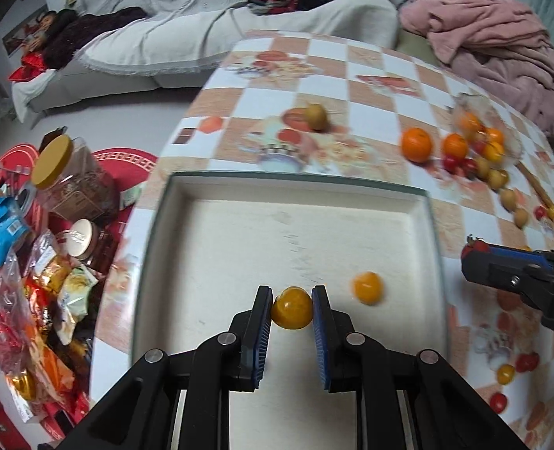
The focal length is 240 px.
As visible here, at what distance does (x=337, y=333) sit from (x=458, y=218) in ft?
0.682

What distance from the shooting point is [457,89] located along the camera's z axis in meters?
0.307

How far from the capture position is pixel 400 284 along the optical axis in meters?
0.169

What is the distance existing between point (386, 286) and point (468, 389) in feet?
0.427

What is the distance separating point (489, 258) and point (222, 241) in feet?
0.604

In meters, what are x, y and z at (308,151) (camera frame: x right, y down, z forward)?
(0.030, -0.073, 0.230)

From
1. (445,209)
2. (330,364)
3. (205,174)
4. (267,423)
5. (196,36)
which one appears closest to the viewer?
(330,364)

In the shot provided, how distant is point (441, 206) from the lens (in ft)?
0.670

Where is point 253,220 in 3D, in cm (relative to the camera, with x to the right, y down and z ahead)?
(-1.9, -0.4, 19.2)

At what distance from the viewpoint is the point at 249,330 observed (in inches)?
3.34

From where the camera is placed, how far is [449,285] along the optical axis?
169 millimetres

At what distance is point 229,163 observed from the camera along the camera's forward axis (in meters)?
0.222

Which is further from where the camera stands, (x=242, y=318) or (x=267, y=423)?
(x=267, y=423)

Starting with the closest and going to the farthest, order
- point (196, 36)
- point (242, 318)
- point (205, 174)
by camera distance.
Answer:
1. point (242, 318)
2. point (205, 174)
3. point (196, 36)

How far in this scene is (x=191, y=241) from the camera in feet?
0.608

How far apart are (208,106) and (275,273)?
21.9cm

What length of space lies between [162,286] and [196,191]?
0.084 meters

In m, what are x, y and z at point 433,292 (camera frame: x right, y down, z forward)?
(0.119, 0.051, 0.151)

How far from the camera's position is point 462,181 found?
0.219 metres

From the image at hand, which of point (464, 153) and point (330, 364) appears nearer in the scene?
point (330, 364)

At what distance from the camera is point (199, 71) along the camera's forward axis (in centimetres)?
78.4

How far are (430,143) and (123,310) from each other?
0.330 m

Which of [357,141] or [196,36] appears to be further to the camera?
[196,36]
